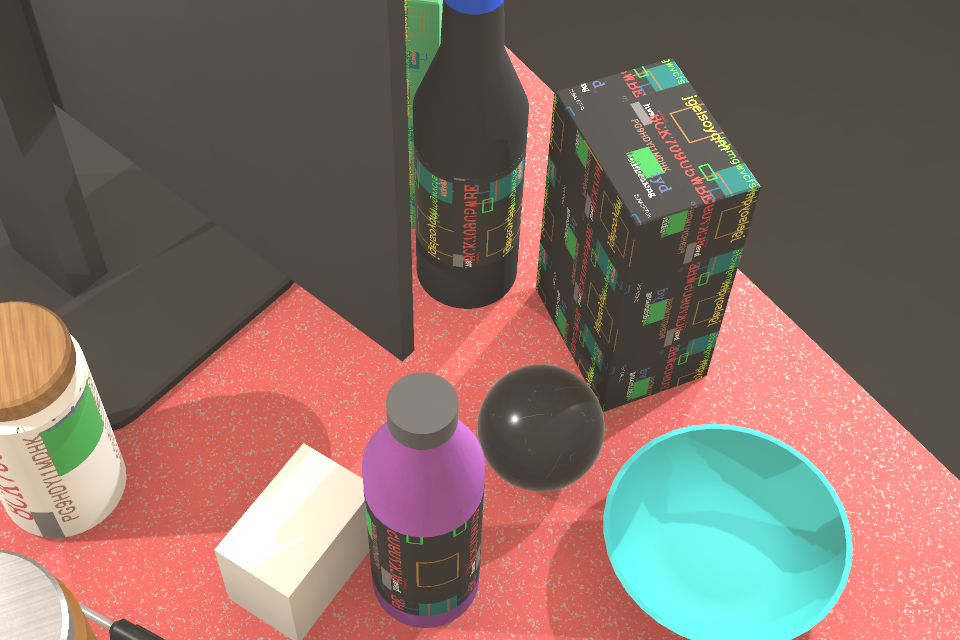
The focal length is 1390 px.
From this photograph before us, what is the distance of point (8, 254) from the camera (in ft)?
2.67

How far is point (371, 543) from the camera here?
25.80 inches

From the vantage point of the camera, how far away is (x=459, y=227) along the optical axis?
0.75 metres

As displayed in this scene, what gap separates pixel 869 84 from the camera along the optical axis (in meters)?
2.19

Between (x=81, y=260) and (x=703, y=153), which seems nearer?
(x=703, y=153)

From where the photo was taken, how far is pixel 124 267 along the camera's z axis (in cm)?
81.1

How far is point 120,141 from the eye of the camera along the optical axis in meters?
0.67

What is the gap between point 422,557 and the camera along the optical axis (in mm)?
631

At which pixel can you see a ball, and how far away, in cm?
(541,428), 69.4 cm

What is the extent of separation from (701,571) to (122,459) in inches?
12.11

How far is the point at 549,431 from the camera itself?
0.69m

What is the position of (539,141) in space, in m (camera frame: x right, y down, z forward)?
(0.038, -0.114, 0.889)

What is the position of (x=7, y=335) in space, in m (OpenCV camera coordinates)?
(-0.216, 0.007, 0.637)

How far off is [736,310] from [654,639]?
213 mm

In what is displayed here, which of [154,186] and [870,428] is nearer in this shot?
[870,428]

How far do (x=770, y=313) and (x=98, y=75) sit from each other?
1.322 feet

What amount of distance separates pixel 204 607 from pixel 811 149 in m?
1.60

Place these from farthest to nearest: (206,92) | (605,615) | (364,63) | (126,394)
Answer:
1. (126,394)
2. (605,615)
3. (206,92)
4. (364,63)

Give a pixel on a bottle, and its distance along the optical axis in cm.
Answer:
(424, 504), 59.6 cm
